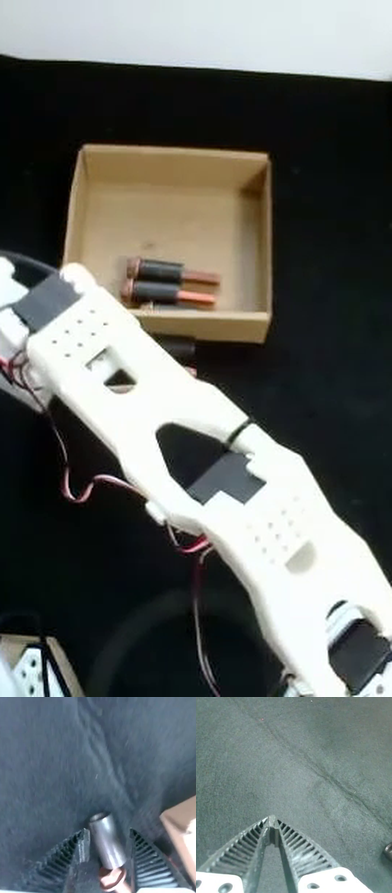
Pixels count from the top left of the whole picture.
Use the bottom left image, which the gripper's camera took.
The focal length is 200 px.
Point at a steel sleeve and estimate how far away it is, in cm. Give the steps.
Pixel: (107, 846)
Endpoints: (98, 814), (116, 868)
Apparent size = sqrt((116 - 98)^2 + (868 - 814)^2) = 57 px
Physical size: about 3.9 cm
Distance from the camera = focal length * physical size / apparent size = 200 * 3.9 / 57 = 13.7 cm
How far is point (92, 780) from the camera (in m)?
0.135
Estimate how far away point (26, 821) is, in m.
0.138
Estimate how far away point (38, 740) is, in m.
0.126
